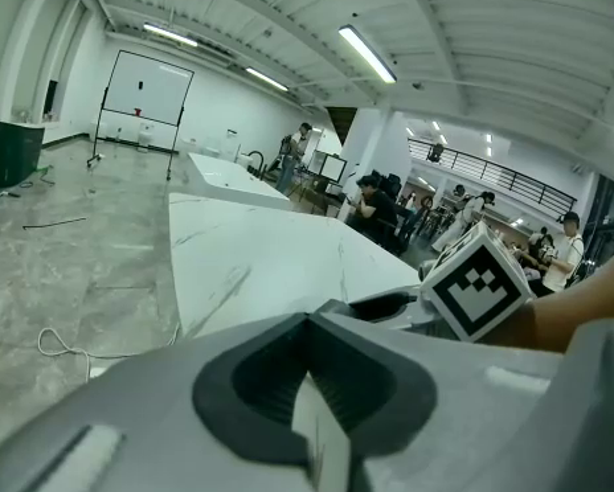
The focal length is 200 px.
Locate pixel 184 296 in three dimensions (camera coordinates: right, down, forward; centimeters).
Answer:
(-15.4, 6.9, 23.2)

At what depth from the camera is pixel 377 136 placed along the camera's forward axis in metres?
3.47

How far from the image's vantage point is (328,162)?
11.275ft

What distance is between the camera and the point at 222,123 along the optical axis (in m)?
4.05

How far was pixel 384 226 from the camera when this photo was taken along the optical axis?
7.975 feet

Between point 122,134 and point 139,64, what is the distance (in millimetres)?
2363

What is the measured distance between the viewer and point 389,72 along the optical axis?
1.99m

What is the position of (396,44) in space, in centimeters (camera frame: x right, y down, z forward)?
(118.5, -251.6, 164.8)

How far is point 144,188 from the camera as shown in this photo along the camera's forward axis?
6.699 ft

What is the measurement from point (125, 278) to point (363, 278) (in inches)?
52.39

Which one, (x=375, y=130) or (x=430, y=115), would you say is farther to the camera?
(x=375, y=130)

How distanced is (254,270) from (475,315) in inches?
12.34

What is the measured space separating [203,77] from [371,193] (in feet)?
15.25

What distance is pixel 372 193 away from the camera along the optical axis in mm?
2348

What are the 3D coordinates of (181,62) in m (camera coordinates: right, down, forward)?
(-2.859, -4.019, 2.880)

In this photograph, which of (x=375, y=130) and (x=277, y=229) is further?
(x=375, y=130)

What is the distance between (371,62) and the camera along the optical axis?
1.91 metres

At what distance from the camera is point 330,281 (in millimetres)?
419

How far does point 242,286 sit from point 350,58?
3.85 meters

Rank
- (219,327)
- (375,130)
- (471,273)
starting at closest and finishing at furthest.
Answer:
(471,273)
(219,327)
(375,130)

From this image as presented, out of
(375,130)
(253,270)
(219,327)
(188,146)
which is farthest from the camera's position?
(188,146)

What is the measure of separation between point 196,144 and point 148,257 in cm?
408.4

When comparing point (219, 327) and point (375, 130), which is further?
point (375, 130)
